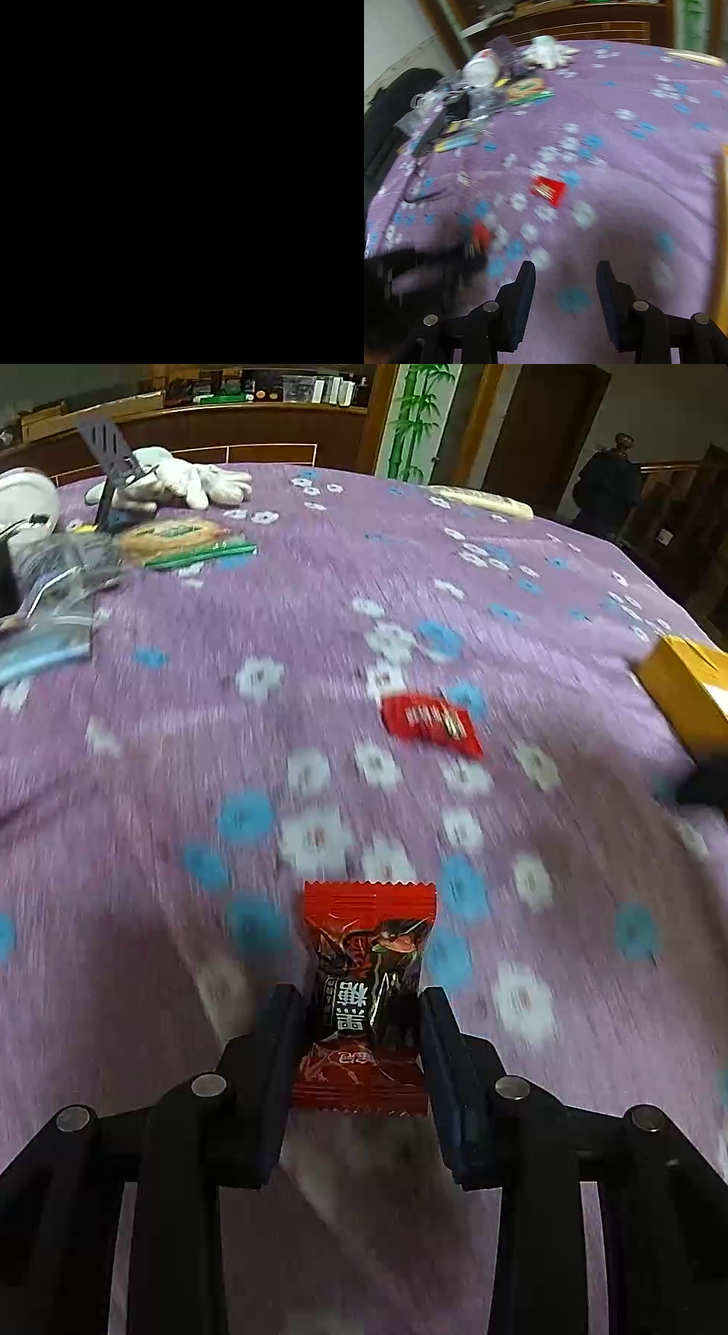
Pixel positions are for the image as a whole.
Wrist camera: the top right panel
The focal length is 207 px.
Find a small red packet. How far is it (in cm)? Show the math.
Position in the image: (549, 189)
Edge pixels: (543, 198), (552, 179)
Span in the image = √((552 - 543)² + (198 - 179)²) = 21 px
True span ≈ 2.4 cm
Distance from the camera = focal length · true span / span in the image = 207 · 2.4 / 21 = 23.7 cm
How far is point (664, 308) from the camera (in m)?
0.154
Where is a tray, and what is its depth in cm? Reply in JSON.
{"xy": [722, 242], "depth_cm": 15.2}
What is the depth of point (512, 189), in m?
0.243
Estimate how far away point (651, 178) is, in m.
0.213
